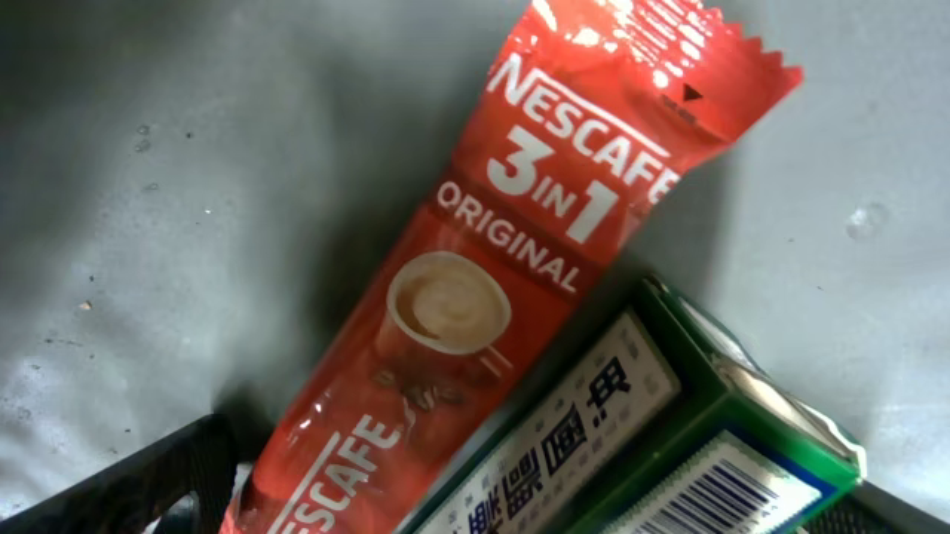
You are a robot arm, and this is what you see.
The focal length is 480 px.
<question>Where does the green packet located at x=664, y=445 sit laterally compared with the fingertips? Give it in inches. A rough figure will do. Use a full sentence.</question>
<answer>With respect to the gripper tips, the lateral displacement of the green packet located at x=664, y=445 is 1 in right.</answer>
<question>Should the end effector go left or right so it's aligned with the red packet located at x=631, y=86? Use a full sentence.</question>
<answer>The red packet located at x=631, y=86 lies to the gripper's right.</answer>
<question>camera view, up or down, to get the fingers pointed at the red packet located at x=631, y=86
Use a full sentence.</question>
<answer>For pointing at the red packet located at x=631, y=86, the required shift in the wrist image is up.</answer>
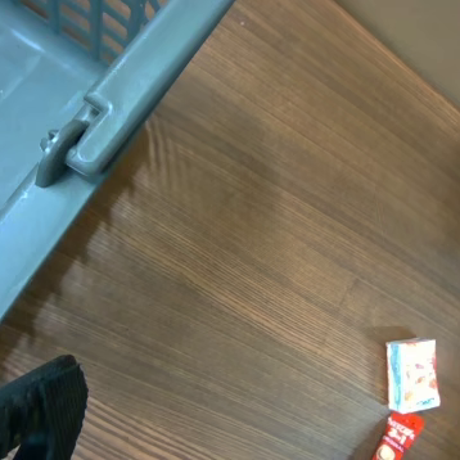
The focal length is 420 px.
<question>Where does the red packet sit laterally compared with the fingertips? Give it in inches. A rough figure will do. Use a full sentence.</question>
<answer>With respect to the gripper tips, the lateral displacement of the red packet is 5 in right.</answer>
<question>camera view, up or down, to get the fingers pointed at the red packet
Use a full sentence.</question>
<answer>For pointing at the red packet, the required shift in the wrist image is down.</answer>
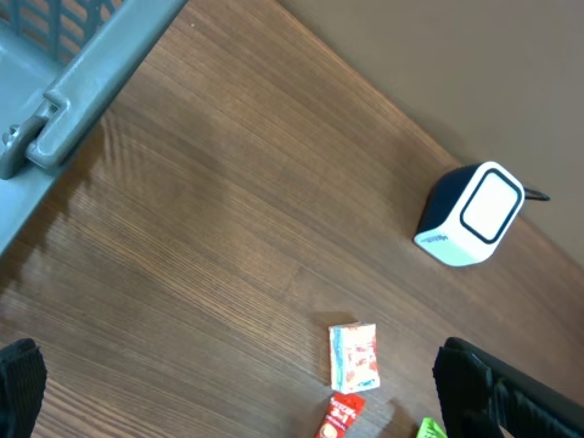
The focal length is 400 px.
<question>Where does the red packet located at x=347, y=405 sit laterally compared with the fingertips? Give it in inches. A rough figure will do. Use a full sentence.</question>
<answer>With respect to the gripper tips, the lateral displacement of the red packet located at x=347, y=405 is 5 in right.</answer>
<question>camera view, up or down, to get the fingers pointed at the red packet located at x=347, y=405
Use a full sentence.</question>
<answer>For pointing at the red packet located at x=347, y=405, the required shift in the wrist image is down.</answer>
